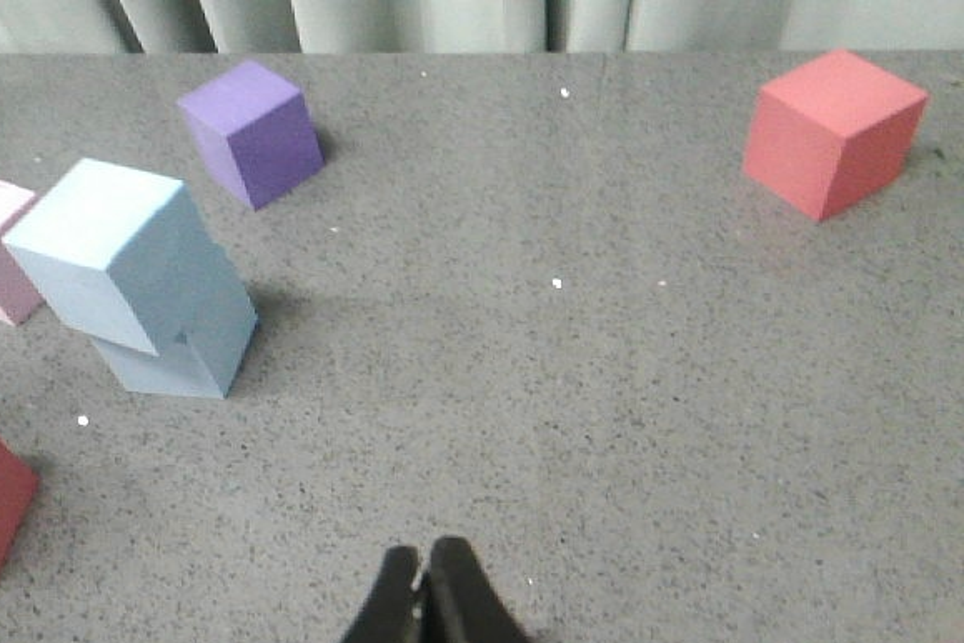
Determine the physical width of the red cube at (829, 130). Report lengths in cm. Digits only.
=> 9.5
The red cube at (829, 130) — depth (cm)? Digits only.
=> 43.3
